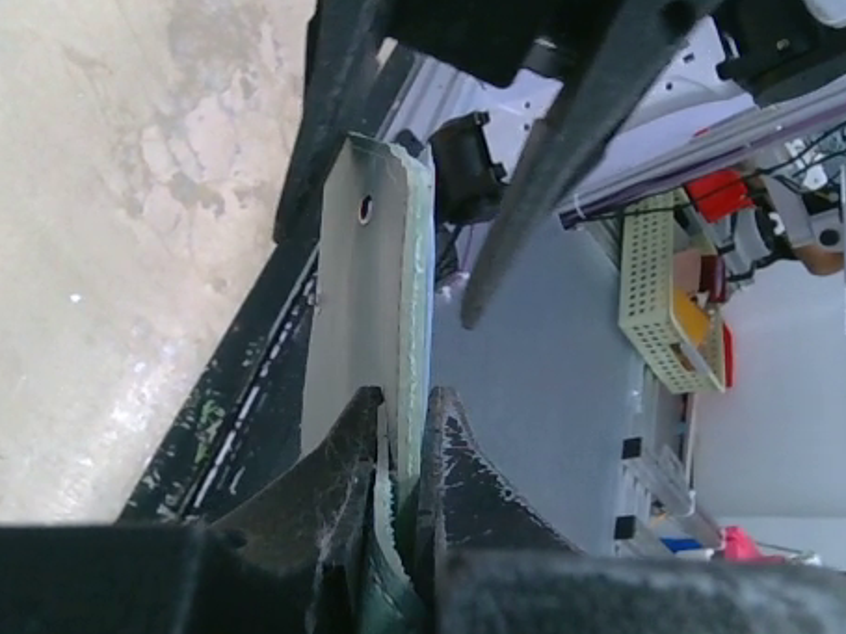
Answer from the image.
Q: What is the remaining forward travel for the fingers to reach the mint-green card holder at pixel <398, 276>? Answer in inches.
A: Around 0.4 inches
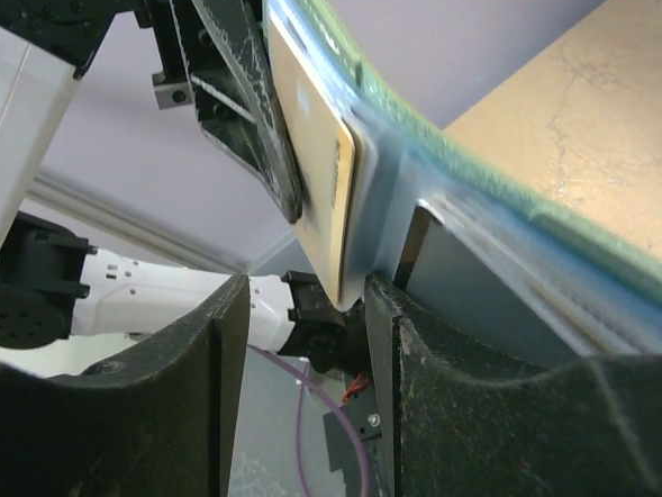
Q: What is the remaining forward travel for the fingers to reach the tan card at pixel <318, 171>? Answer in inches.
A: Around 0.3 inches
